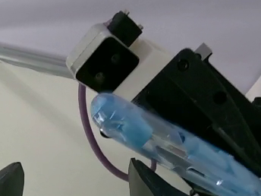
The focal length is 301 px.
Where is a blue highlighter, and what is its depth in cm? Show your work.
Position in the image: (183, 158)
Edge pixels: (180, 176), (201, 139)
Size in the image = √((201 - 180)² + (176 - 139)²) = 43 px
True size ≈ 2.0 cm
Distance from the camera = focal length × true size / size in the image = 301 × 2.0 / 43 = 14.0 cm
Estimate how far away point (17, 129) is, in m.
1.27
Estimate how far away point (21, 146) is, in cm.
139.0
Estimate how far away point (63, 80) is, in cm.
93.0
